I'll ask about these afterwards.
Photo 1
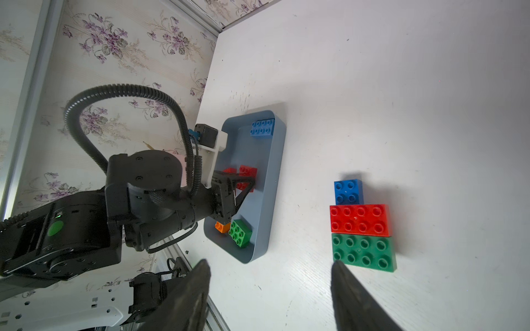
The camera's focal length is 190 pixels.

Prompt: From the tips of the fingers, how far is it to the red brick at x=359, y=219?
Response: Around 0.163 meters.

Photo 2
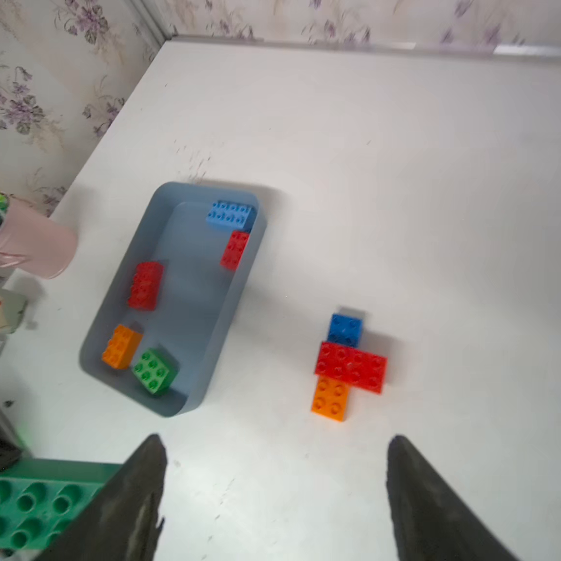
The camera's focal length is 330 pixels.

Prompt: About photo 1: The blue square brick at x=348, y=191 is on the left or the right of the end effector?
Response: Right.

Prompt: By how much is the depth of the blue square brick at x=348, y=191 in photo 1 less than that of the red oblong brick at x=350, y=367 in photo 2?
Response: 0.065 meters.

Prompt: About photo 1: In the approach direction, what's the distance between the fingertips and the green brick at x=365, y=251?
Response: Around 0.084 meters.

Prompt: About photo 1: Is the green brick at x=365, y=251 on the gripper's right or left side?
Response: Right.

